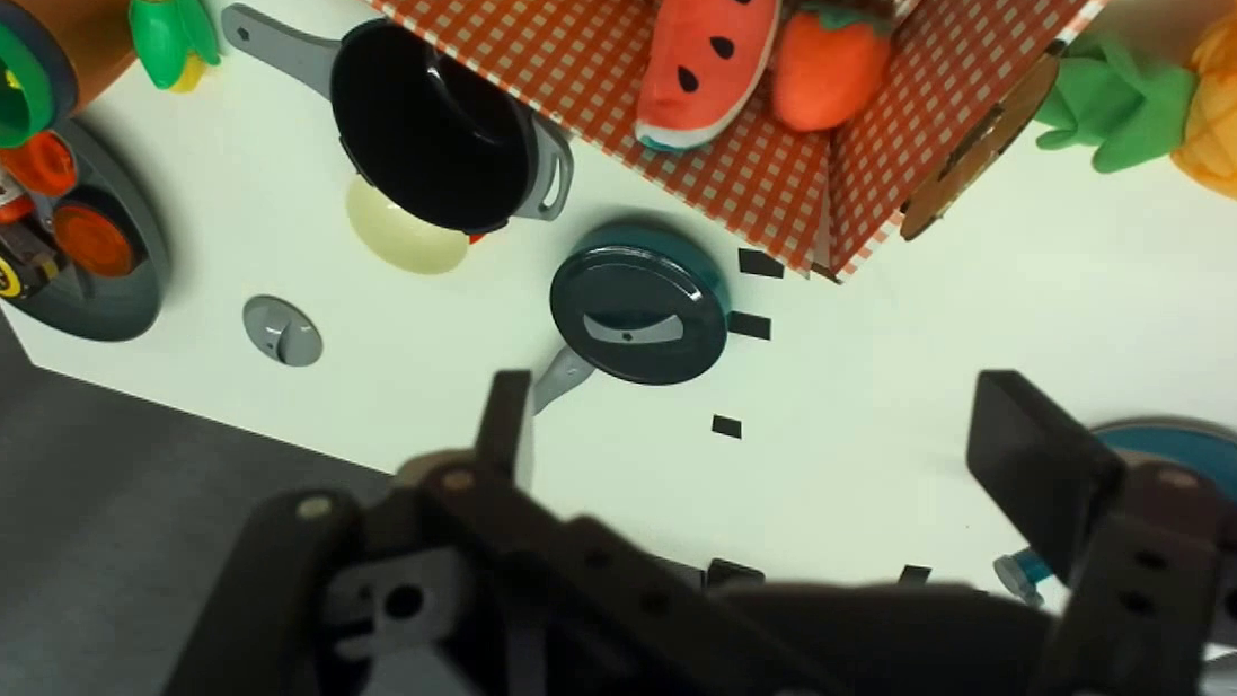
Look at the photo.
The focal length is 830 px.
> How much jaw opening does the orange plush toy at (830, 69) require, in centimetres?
4.8 cm
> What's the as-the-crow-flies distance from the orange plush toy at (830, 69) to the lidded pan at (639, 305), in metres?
Looks like 0.192 m.
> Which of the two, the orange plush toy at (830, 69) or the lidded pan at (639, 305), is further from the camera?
My answer is the lidded pan.
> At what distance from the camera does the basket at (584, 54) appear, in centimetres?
I'd estimate 38.5 cm.
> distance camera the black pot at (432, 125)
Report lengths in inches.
18.6 in, roughly.
